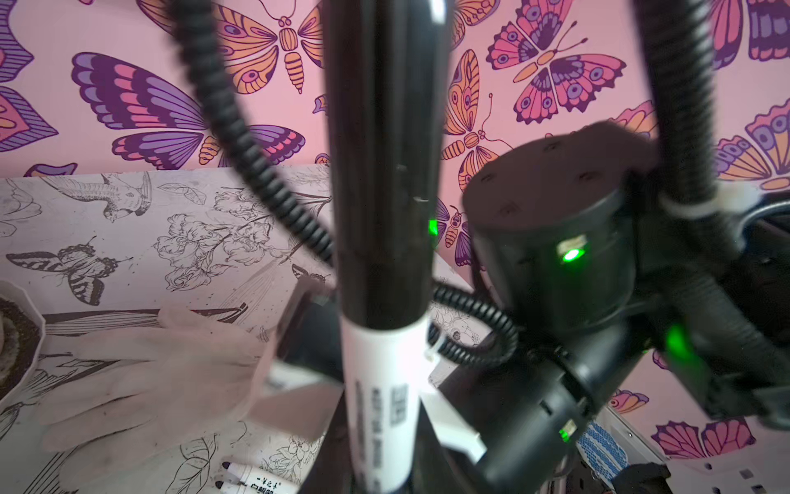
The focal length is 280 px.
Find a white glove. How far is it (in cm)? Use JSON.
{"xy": [168, 398], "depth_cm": 26.1}
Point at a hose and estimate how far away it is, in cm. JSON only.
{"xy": [673, 23], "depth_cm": 5.7}
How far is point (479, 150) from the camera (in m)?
0.63
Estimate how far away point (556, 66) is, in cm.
51.8
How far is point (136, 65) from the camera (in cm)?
36.3
